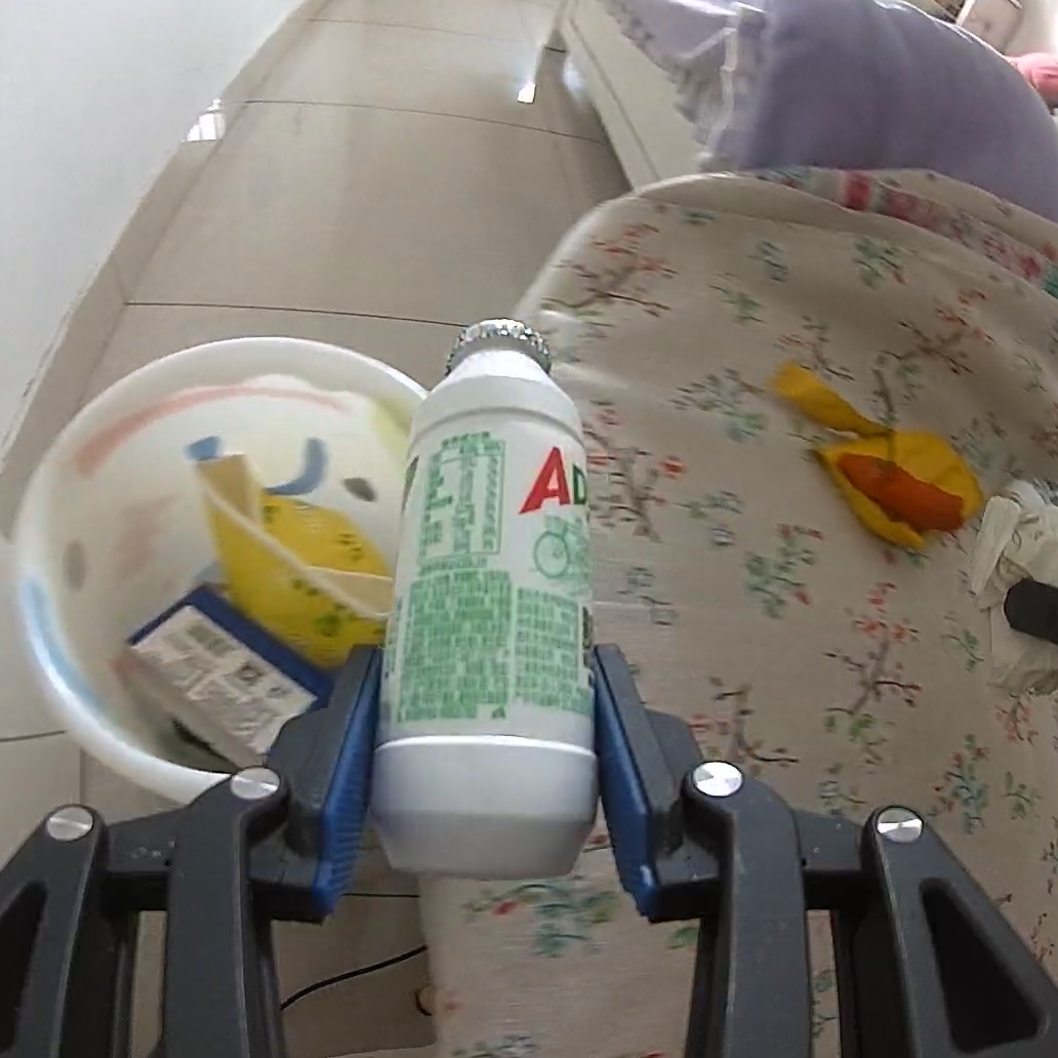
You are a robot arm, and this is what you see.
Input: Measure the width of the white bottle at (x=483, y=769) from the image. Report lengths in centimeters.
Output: 3.4
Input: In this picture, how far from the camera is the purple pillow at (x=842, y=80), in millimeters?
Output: 234
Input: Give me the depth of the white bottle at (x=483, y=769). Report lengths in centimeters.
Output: 8.8
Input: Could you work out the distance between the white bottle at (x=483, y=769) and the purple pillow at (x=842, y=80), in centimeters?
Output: 35.4
